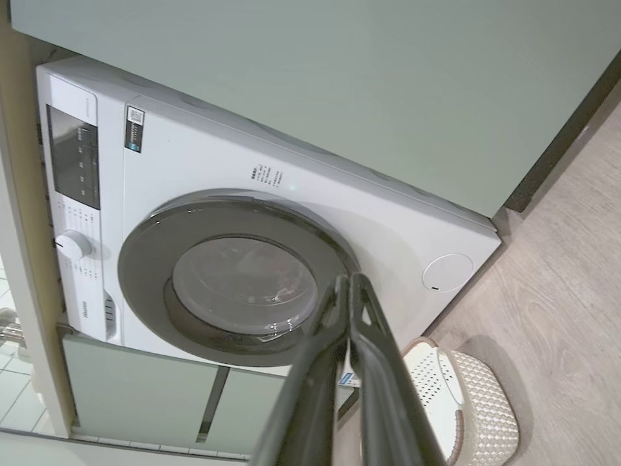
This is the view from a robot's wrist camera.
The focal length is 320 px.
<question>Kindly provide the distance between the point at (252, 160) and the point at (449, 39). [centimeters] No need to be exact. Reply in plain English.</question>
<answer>Straight-line distance, the point at (252, 160) to the point at (449, 39): 35 cm.</answer>
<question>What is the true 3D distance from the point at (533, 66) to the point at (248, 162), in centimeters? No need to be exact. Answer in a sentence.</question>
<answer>The distance of the point at (533, 66) from the point at (248, 162) is about 47 cm.</answer>
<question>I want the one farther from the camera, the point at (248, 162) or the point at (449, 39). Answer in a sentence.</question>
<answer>For the point at (248, 162) versus the point at (449, 39), the deeper object is the point at (248, 162).</answer>
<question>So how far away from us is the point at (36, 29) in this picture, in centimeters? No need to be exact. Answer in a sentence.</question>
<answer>The range from the camera to the point at (36, 29) is 44 cm.</answer>
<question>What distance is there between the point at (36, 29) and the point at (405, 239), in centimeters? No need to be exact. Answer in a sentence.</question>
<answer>The actual distance between the point at (36, 29) and the point at (405, 239) is close to 65 cm.</answer>
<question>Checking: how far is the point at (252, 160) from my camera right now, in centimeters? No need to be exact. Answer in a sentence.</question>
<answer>The depth at the point at (252, 160) is 53 cm.</answer>
